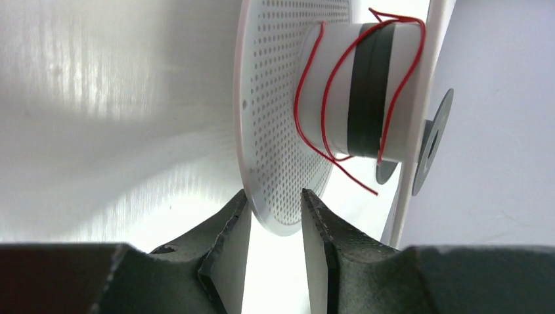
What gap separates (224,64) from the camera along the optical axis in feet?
0.522

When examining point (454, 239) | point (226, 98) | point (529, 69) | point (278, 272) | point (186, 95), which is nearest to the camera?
point (186, 95)

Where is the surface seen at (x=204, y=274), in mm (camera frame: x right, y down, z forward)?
(-13, 21, 51)

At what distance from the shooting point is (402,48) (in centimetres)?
14.5

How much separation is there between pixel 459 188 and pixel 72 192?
2.575ft

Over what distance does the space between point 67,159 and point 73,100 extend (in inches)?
0.90

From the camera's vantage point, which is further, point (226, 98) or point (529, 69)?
point (529, 69)

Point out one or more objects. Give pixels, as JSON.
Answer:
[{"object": "thin red wire", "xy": [322, 106]}]

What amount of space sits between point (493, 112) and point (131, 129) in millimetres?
754

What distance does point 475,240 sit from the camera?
2.258 feet

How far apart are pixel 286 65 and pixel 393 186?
0.603 metres

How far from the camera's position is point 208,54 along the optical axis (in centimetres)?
14.9

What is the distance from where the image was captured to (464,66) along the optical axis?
0.647 meters

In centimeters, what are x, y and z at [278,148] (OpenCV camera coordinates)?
(0.1, -0.5, 15.2)

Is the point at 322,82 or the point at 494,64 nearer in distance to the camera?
the point at 322,82

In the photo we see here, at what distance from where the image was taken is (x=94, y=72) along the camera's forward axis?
109mm

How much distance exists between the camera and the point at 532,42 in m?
0.581

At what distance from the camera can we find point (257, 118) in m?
0.127
